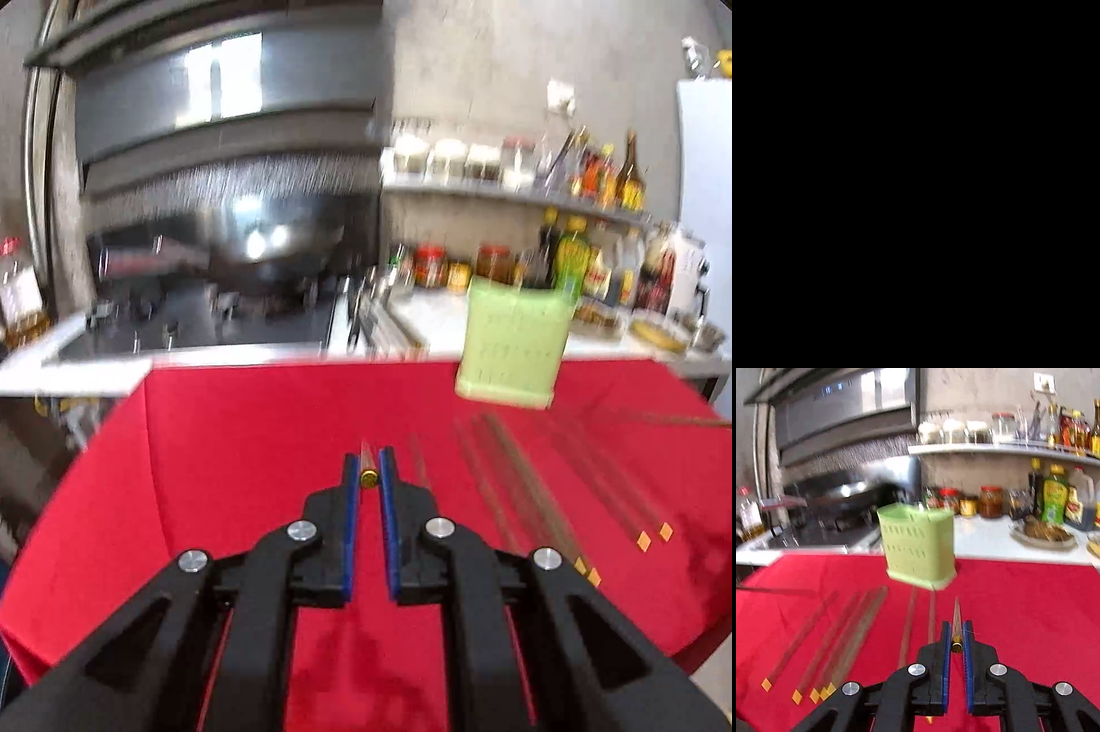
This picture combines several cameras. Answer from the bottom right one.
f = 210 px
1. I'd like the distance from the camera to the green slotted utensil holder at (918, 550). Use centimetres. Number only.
38.2
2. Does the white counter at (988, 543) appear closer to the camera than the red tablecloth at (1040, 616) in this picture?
No.
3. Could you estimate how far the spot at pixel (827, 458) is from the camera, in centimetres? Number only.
98.6
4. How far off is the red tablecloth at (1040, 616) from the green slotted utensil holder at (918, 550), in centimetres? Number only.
23.6
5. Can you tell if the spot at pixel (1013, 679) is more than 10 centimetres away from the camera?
No.
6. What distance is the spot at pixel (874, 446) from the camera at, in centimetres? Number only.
89.6
